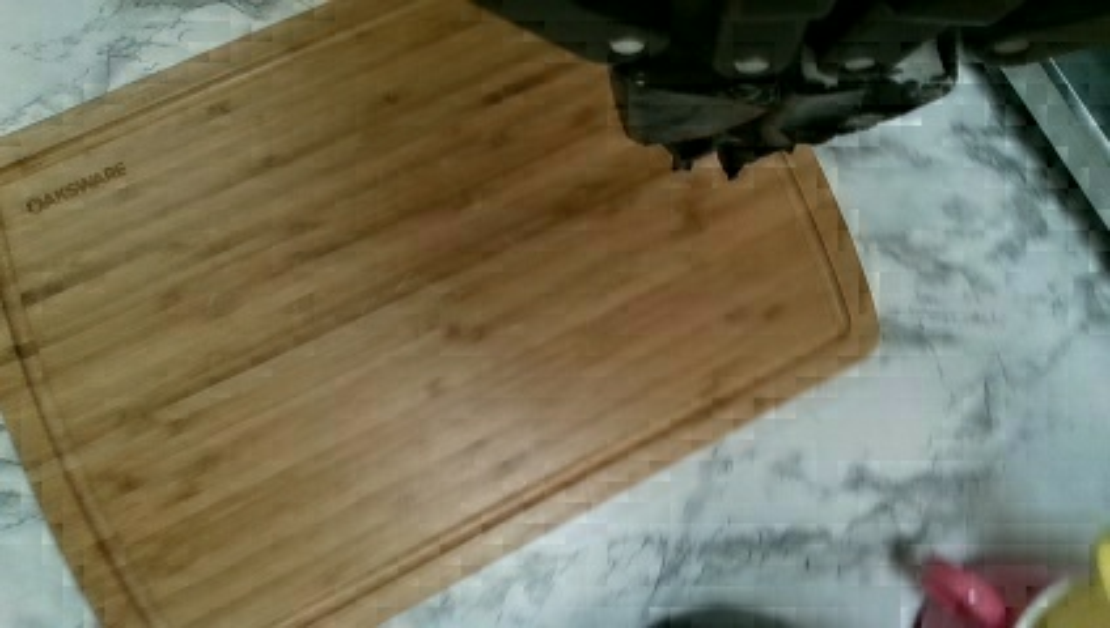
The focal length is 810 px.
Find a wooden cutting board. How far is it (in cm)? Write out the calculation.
Position in the image: (391, 315)
Endpoints: (22, 451), (682, 175)
Apparent size = √((682 - 22)² + (451 - 175)²) = 715 px
Physical size ≈ 35.2 cm
Depth = focal length · physical size / apparent size = 810 · 35.2 / 715 = 39.9 cm
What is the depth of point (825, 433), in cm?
43.3
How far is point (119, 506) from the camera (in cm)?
38.1
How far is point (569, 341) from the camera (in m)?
0.413
